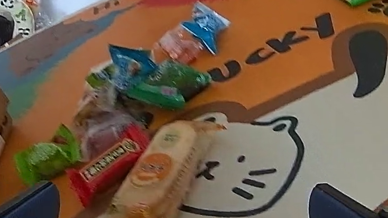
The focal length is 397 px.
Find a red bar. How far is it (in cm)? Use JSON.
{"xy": [109, 164], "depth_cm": 27.5}
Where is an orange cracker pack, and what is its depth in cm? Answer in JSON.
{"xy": [163, 174], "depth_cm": 23.6}
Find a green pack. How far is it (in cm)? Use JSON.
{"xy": [47, 155], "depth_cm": 30.1}
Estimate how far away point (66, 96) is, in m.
0.42
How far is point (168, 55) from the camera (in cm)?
38.1
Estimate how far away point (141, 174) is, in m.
0.24
